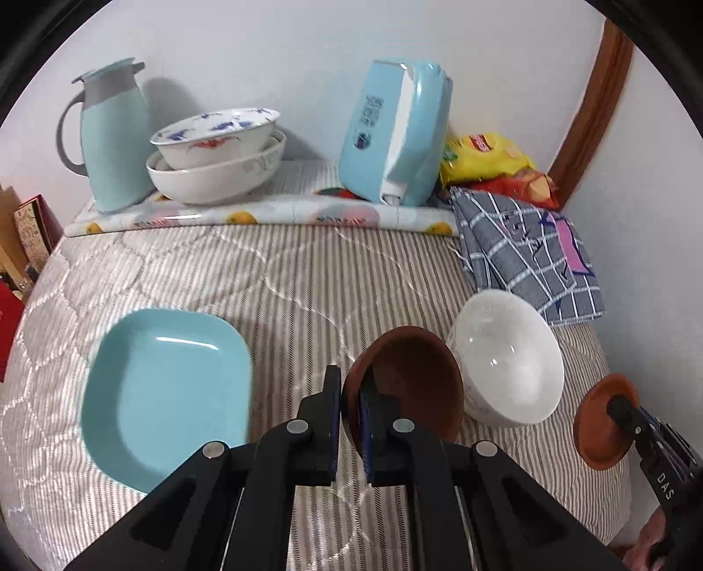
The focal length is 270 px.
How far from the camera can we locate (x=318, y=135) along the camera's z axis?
1.283 ft

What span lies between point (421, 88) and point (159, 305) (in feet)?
1.108

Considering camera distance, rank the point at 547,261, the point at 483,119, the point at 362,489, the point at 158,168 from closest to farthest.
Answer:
the point at 362,489, the point at 158,168, the point at 547,261, the point at 483,119

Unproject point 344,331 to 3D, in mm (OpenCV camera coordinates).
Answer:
(-3, 23, 242)

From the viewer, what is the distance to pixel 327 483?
0.214 ft

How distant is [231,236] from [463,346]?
26.7 centimetres

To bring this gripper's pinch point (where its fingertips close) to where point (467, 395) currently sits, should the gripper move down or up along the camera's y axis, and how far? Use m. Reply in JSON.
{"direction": "down", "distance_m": 0.029}

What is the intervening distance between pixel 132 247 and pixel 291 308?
23.4 centimetres

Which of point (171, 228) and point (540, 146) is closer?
point (171, 228)

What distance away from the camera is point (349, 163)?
0.329m

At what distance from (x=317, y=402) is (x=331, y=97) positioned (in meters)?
0.441

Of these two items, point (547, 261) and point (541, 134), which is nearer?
point (547, 261)

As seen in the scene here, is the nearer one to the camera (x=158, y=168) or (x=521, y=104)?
(x=158, y=168)

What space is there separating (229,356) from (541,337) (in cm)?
27.7

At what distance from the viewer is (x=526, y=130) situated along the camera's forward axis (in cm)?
37.0

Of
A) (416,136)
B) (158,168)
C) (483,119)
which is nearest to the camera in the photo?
(416,136)

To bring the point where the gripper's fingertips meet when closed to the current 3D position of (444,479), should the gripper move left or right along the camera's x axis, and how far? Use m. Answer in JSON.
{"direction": "right", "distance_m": 0.024}

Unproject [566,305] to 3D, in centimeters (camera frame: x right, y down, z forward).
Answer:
(31.9, -0.1, 29.8)

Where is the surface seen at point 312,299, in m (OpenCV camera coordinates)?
(-0.033, -0.006, 0.256)

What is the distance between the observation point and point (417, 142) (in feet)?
0.733

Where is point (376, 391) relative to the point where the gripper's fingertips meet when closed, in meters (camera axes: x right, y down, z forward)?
(0.011, -0.003, -0.034)

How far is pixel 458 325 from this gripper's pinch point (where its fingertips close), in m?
0.106

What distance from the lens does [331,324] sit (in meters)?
0.243

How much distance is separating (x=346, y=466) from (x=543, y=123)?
26.21 inches

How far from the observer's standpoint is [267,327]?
23.2 centimetres

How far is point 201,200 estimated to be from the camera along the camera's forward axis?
0.878 ft

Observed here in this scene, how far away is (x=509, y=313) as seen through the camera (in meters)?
0.223
